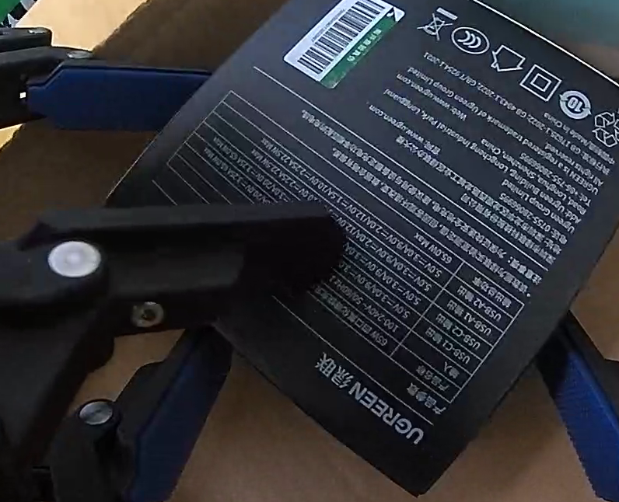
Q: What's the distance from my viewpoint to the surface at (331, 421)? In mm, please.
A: About 84 millimeters
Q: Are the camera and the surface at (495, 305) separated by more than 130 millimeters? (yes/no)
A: No
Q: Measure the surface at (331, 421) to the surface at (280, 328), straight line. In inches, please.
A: About 0.8 inches
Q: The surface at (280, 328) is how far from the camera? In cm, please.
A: About 8.8 centimeters
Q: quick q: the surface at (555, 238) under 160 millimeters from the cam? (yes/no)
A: Yes
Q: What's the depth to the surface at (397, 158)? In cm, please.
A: About 8.6 centimeters
